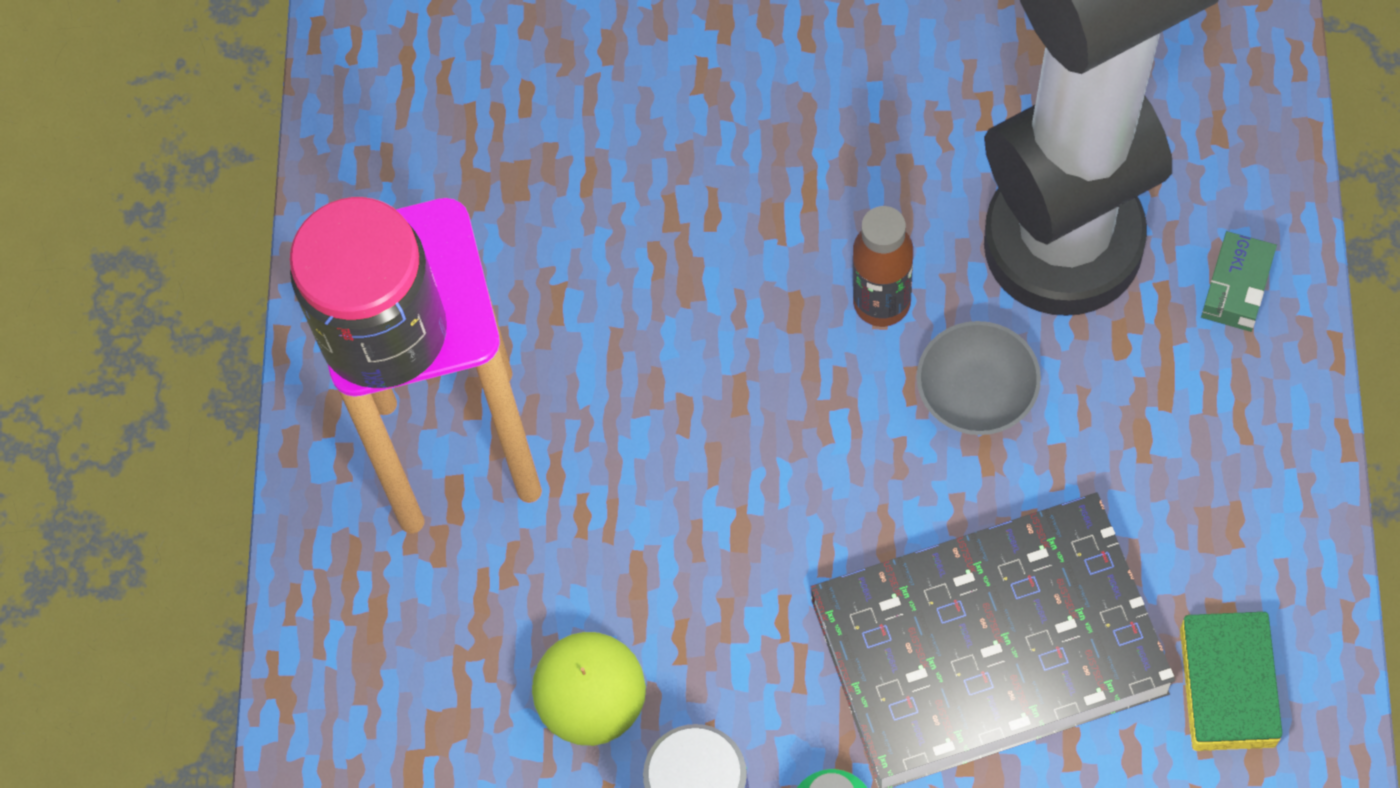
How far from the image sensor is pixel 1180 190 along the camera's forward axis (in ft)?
6.544

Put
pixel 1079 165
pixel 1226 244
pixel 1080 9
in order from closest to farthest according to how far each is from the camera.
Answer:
pixel 1080 9
pixel 1079 165
pixel 1226 244

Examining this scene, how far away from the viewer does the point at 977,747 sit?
5.954 feet

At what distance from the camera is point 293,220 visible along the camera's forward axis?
2.024 metres

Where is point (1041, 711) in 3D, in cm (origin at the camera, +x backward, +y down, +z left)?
(-181.4, 21.3, -22.9)

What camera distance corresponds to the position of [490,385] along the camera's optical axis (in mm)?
1729

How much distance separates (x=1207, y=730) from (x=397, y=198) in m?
0.711

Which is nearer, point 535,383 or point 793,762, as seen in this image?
point 793,762

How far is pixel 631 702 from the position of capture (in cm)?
181.1

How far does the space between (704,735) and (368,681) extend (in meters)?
0.280

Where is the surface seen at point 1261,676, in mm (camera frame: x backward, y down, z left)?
(-1820, 190, -378)

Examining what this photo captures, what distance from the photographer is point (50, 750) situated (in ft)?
8.687

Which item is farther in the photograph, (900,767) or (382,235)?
(900,767)

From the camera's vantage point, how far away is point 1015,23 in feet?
6.747

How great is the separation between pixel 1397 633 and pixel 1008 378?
0.854 meters

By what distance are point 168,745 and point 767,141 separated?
993mm

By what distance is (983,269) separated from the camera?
6.491 feet
